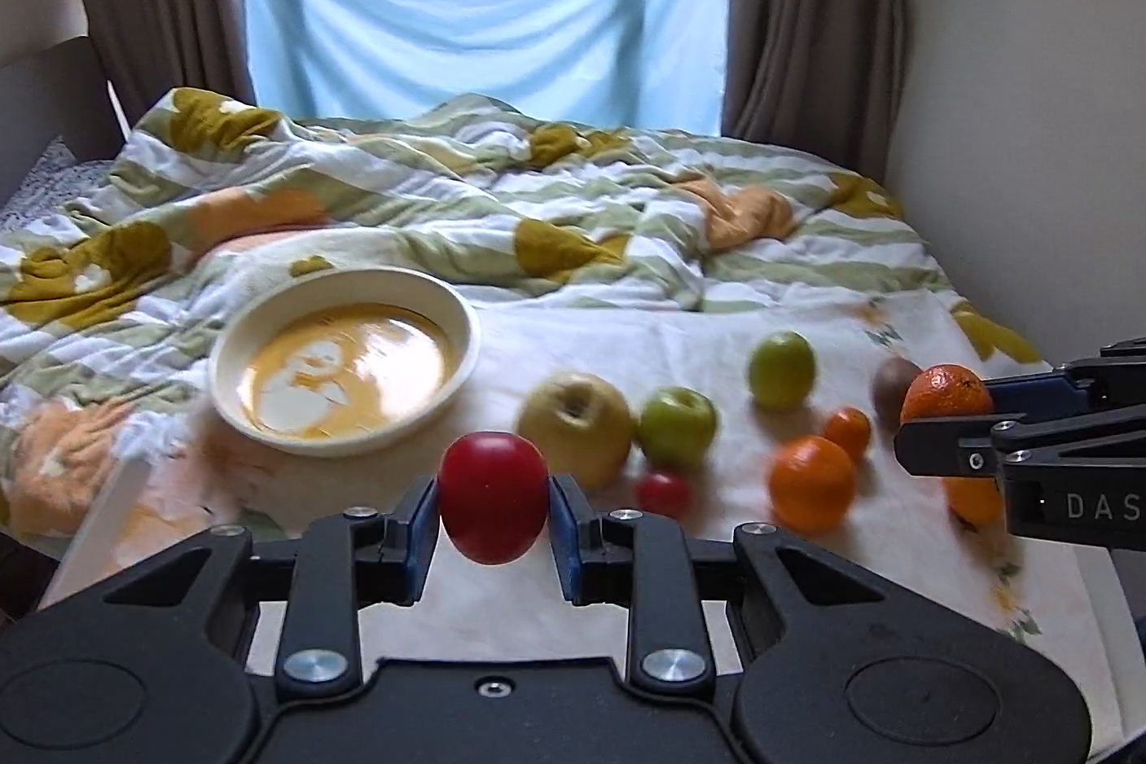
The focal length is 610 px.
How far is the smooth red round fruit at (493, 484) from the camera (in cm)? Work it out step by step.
Real size ~ 3.2 cm
Endpoints: (493, 432), (493, 564)
Apparent size = 564 - 432 = 132 px
Depth = focal length * real size / apparent size = 610 * 3.2 / 132 = 14.8 cm
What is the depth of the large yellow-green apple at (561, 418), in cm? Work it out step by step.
Real size ~ 6.5 cm
Endpoints: (524, 401), (629, 451)
Apparent size = sqrt((629 - 524)**2 + (451 - 401)**2) = 116 px
Depth = focal length * real size / apparent size = 610 * 6.5 / 116 = 34.2 cm
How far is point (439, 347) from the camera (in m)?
0.439
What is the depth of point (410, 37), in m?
1.419
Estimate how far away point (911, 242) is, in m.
0.866
